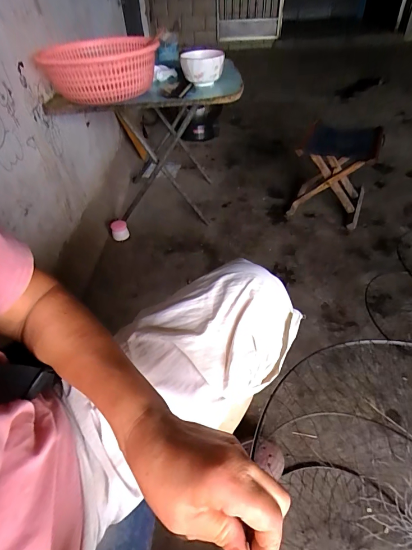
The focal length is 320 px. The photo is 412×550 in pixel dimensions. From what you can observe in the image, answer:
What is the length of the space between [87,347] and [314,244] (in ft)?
3.243

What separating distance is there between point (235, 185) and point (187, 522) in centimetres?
137.3

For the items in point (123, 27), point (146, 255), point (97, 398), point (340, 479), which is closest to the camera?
point (97, 398)

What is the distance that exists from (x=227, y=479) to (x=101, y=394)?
128 millimetres

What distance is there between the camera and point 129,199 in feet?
4.767

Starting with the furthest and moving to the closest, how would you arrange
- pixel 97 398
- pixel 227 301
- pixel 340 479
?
pixel 340 479 → pixel 227 301 → pixel 97 398

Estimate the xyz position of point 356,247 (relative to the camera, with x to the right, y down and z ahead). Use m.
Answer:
(0.529, -0.098, 1.108)

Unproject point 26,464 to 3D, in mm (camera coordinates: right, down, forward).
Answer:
(-153, 161, 268)

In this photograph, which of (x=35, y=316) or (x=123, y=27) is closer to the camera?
(x=35, y=316)

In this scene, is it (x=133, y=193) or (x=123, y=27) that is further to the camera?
(x=123, y=27)

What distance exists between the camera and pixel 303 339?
2.780 feet

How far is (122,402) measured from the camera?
26.1cm

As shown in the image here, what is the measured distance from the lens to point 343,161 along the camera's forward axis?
1.193 metres

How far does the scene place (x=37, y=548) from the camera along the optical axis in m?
0.249

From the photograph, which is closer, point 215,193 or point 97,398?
point 97,398

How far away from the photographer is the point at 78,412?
1.251 feet

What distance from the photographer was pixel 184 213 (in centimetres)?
125.6

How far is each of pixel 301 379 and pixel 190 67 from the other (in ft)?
2.979

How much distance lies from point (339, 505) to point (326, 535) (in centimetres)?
5.7

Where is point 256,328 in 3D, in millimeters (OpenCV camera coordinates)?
(64, 67, 395)

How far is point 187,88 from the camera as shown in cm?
97.7

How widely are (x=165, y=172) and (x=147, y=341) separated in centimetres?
90.0

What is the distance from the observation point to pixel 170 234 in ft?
4.038
